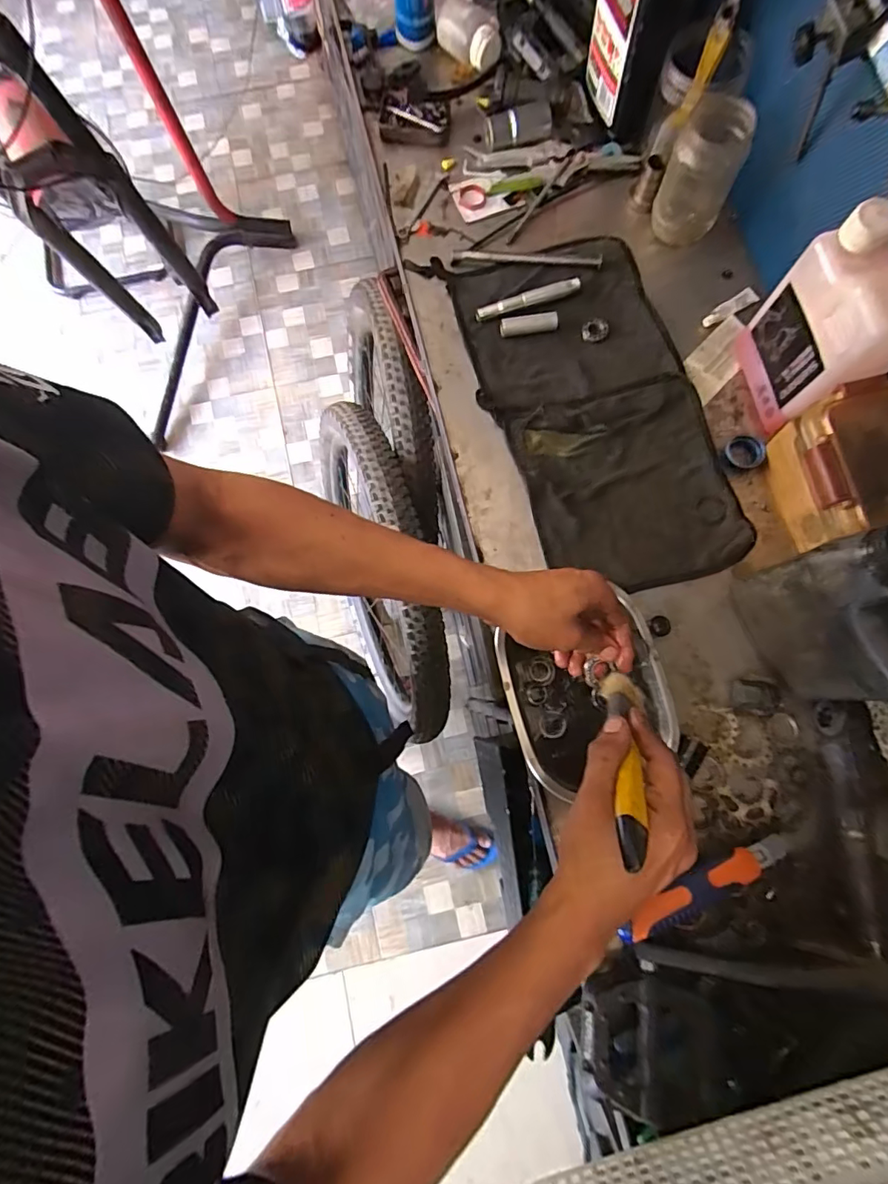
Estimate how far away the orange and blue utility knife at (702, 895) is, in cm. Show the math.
Edges: (617, 935), (786, 840)
Actual size parallel to the image plane ≈ 17.7 cm
Apparent size = √((786 - 617)² + (935 - 840)²) = 194 px
Focal length ≈ 510 px
Depth = focal length × actual size / apparent size = 510 × 17.7 / 194 = 46.5 cm
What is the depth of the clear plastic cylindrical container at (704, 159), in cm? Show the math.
Edges: (738, 97), (665, 245)
Actual size parallel to the image plane ≈ 18.6 cm
Apparent size = √((738 - 665)² + (245 - 97)²) = 165 px
Depth = focal length × actual size / apparent size = 510 × 18.6 / 165 = 57.5 cm
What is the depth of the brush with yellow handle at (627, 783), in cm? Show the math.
Edges: (615, 670), (639, 870)
Actual size parallel to the image plane ≈ 14.5 cm
Apparent size = √((639 - 615)² + (870 - 670)²) = 201 px
Depth = focal length × actual size / apparent size = 510 × 14.5 / 201 = 36.8 cm
